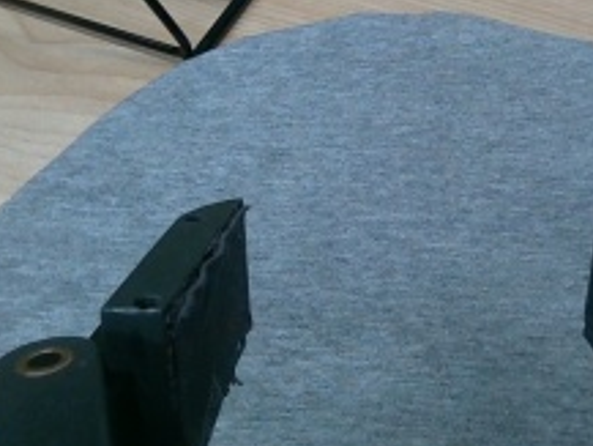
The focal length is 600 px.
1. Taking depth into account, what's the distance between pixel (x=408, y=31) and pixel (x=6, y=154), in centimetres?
12.9 cm.
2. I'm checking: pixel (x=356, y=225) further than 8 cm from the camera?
Yes.
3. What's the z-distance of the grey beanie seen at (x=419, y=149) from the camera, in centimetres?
16.6 cm.
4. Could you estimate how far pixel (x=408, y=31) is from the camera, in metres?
0.184 m.
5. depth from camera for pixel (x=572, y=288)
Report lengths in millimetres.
140 mm.
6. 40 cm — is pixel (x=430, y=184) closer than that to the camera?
Yes.
